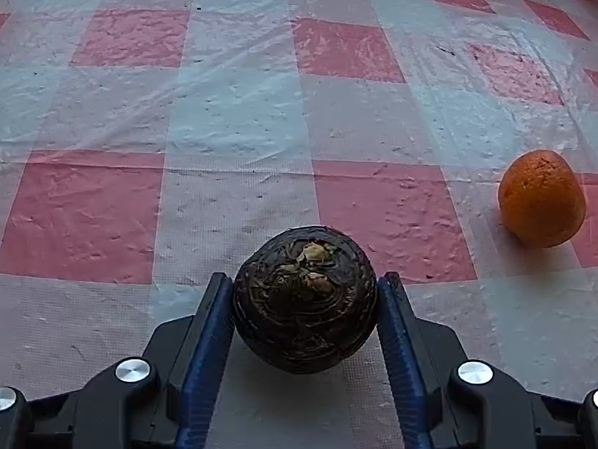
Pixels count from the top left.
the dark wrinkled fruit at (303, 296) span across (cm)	3.9
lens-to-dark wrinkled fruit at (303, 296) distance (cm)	10.8
